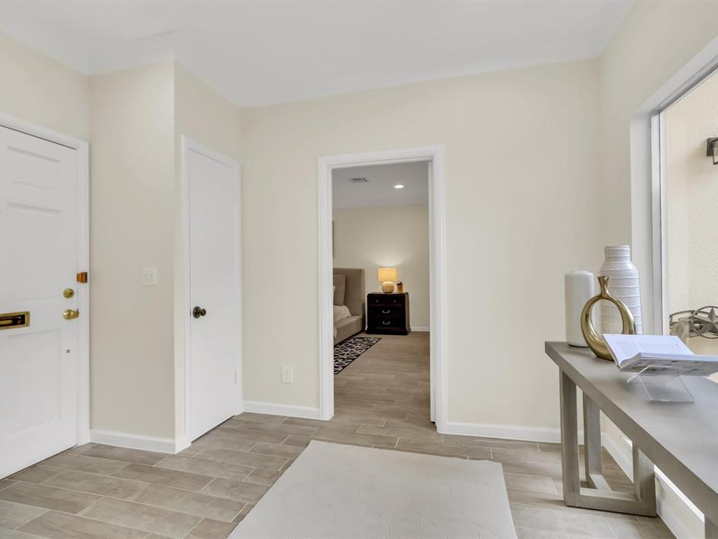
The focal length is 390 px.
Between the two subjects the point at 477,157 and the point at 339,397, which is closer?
the point at 477,157

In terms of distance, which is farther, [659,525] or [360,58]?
[360,58]

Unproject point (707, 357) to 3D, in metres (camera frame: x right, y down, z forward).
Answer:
(0.93, 0.24, 1.05)

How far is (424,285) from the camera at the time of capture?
23.9ft

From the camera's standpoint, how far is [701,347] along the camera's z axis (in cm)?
167

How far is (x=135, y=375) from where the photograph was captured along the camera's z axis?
2.56 m

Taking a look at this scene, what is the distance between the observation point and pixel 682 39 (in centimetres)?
162

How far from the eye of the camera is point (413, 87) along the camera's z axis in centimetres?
283

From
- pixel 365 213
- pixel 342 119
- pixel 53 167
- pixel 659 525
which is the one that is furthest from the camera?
pixel 365 213

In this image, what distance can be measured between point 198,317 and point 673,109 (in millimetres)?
2964

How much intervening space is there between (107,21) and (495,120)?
8.01 ft

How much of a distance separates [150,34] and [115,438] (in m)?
2.56

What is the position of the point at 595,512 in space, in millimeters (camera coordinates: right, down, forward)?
(1107, 1138, 1836)

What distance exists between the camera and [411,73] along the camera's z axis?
2759mm

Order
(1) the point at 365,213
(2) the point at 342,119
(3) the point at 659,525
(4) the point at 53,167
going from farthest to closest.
(1) the point at 365,213 → (2) the point at 342,119 → (4) the point at 53,167 → (3) the point at 659,525

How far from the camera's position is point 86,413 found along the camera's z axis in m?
2.62

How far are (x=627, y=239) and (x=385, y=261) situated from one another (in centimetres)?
552

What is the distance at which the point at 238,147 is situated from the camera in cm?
318

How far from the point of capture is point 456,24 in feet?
7.52

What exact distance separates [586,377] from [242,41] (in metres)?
2.59

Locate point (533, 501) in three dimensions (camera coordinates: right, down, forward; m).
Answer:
(0.86, 1.14, 1.93)

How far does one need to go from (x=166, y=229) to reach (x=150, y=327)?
0.64m

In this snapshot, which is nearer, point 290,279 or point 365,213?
point 290,279
